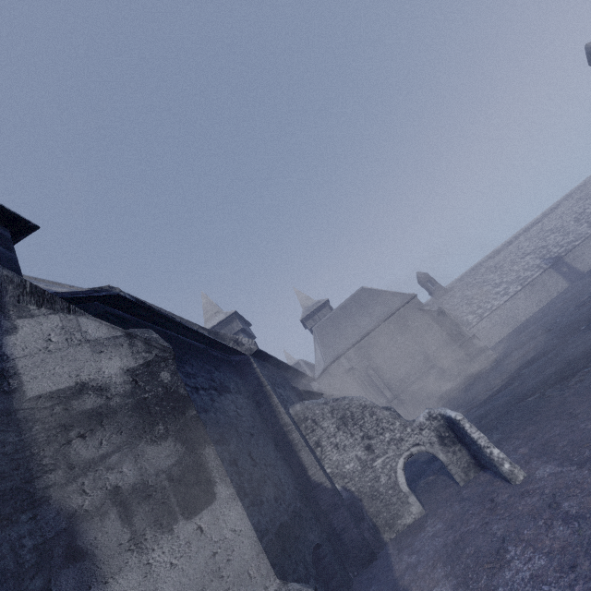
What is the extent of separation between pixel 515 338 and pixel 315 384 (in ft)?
62.3

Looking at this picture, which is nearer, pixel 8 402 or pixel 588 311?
pixel 8 402

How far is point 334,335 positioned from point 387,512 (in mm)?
20067

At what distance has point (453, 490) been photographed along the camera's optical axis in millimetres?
8492

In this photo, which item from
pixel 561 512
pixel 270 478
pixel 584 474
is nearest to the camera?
pixel 561 512

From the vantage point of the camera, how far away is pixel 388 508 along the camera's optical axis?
28.8 feet

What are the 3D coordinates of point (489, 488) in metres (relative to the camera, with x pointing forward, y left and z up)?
(7.26, -4.78, -4.75)

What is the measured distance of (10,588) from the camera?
1689mm

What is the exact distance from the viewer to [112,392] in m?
2.81

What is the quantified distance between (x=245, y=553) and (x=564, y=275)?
44849 millimetres

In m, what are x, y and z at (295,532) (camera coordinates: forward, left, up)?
(6.51, 0.01, -5.22)

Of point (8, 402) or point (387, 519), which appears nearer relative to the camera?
point (8, 402)

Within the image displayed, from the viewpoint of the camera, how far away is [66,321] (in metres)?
3.05

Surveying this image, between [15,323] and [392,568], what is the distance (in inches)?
359

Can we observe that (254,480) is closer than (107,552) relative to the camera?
No

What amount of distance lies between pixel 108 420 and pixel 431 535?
829cm

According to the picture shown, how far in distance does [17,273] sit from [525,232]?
54.4m

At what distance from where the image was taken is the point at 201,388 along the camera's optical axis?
23.0 feet

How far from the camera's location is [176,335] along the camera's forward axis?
7.77 meters

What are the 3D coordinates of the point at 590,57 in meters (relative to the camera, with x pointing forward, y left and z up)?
(21.59, -21.56, 17.38)

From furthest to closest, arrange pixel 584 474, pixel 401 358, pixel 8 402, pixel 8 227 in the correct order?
1. pixel 401 358
2. pixel 584 474
3. pixel 8 227
4. pixel 8 402

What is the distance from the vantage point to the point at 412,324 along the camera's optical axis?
2512 centimetres

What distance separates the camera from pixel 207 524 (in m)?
2.46
